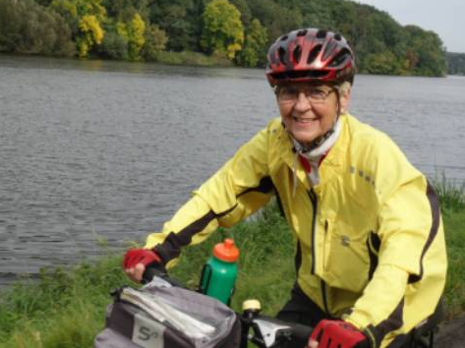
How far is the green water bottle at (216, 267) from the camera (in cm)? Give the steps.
Edges: (228, 237), (215, 298)
Physical size ≈ 22.7 cm
Size in the image = √((228 − 215)² + (298 − 237)²) = 62 px
Focal length ≈ 680 px
Depth = focal length × physical size ÷ size in the image = 680 × 22.7 ÷ 62 = 249.0 cm
